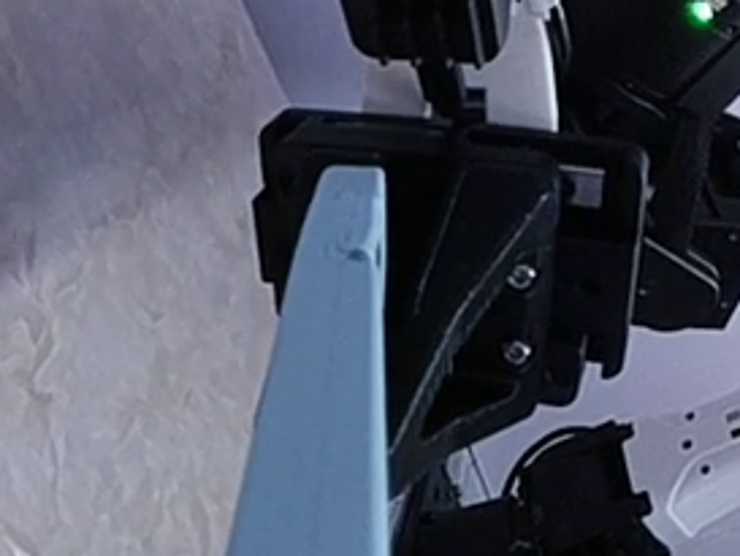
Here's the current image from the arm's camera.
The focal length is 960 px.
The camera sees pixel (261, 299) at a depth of 48.9 centimetres.
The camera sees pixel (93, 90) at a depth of 39.0 centimetres.
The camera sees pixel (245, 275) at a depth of 48.0 centimetres.
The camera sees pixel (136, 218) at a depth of 39.1 centimetres.
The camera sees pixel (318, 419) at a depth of 8.0 centimetres.
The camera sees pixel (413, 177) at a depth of 22.7 centimetres.
